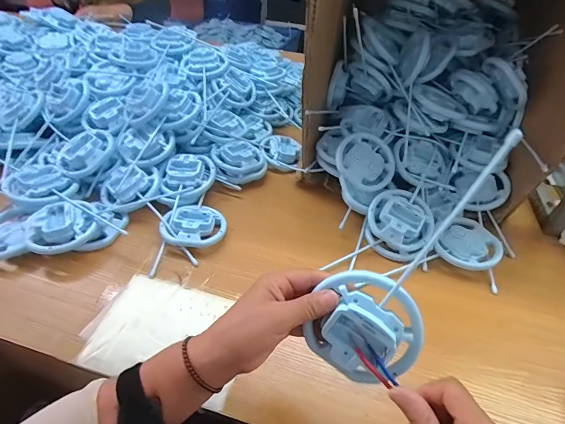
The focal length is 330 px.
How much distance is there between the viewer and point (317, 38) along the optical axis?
19.19 inches

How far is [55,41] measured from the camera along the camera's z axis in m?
0.871

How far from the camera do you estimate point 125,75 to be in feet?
2.402

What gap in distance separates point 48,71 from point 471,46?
0.921m

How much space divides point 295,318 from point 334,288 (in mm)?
44

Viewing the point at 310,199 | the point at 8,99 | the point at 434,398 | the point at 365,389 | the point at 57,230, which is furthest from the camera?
the point at 8,99

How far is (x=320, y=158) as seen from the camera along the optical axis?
24.67 inches

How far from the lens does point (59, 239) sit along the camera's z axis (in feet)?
1.677

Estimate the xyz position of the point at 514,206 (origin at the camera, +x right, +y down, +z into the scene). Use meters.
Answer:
(0.398, -0.009, 0.569)

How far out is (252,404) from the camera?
376 mm

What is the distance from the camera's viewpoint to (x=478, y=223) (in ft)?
1.871

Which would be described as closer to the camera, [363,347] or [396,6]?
[363,347]

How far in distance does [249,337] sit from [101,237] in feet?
1.276

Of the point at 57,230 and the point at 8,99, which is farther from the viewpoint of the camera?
the point at 8,99

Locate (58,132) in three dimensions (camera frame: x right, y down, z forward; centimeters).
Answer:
(-47.6, -16.9, 70.2)

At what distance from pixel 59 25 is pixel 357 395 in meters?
1.192

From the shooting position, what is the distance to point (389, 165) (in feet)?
1.902

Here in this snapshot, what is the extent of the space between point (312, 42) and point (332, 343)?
0.411 metres

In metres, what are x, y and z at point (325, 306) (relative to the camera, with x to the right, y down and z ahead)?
(0.038, 0.083, 0.293)

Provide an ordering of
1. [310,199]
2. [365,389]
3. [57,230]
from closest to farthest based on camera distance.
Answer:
1. [365,389]
2. [57,230]
3. [310,199]

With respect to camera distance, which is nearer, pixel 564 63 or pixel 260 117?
pixel 564 63

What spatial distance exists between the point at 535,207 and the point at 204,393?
0.659m

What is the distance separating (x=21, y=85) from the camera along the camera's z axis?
0.803 meters
